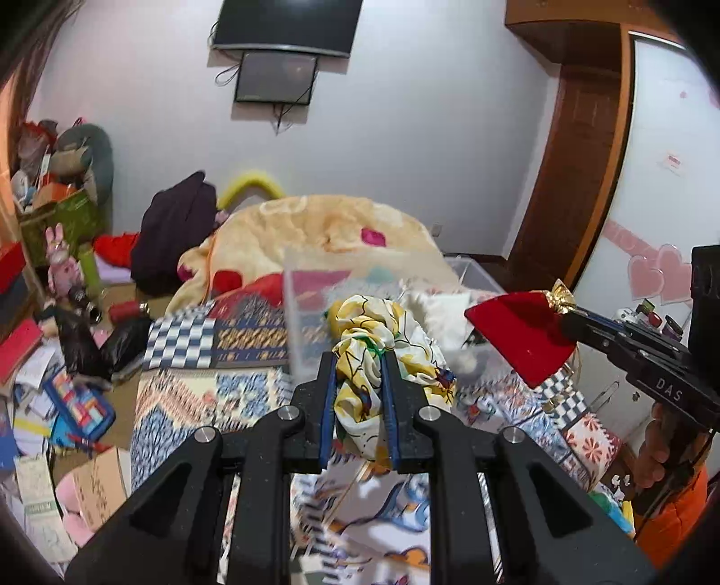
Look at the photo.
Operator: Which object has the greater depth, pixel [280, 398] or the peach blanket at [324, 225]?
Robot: The peach blanket at [324, 225]
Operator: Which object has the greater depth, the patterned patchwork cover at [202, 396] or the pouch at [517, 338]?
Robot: The patterned patchwork cover
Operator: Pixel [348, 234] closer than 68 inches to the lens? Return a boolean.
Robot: True
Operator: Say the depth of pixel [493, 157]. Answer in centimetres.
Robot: Approximately 175.3 centimetres
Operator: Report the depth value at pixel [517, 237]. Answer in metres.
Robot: Approximately 2.198 metres
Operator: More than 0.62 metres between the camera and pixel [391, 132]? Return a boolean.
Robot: True
